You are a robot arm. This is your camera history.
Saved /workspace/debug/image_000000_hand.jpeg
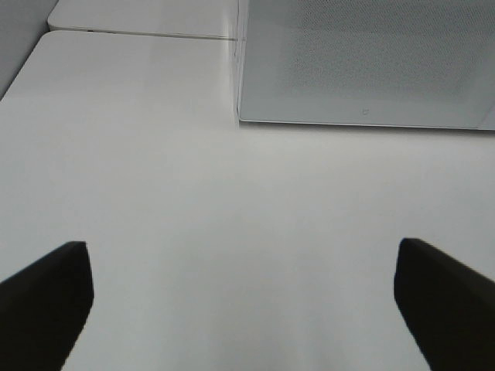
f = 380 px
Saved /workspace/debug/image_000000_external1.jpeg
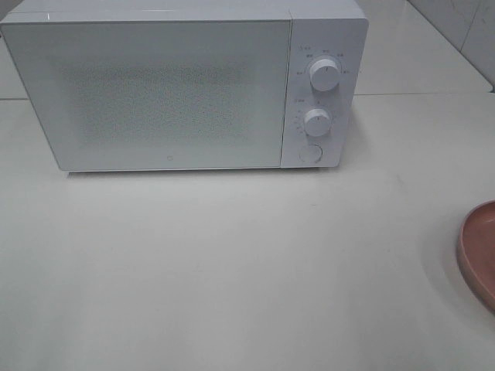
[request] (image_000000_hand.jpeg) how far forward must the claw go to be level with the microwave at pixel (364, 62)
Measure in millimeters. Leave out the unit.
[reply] 347
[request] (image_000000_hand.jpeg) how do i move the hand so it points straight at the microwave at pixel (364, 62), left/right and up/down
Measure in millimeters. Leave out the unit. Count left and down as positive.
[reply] -140, -31
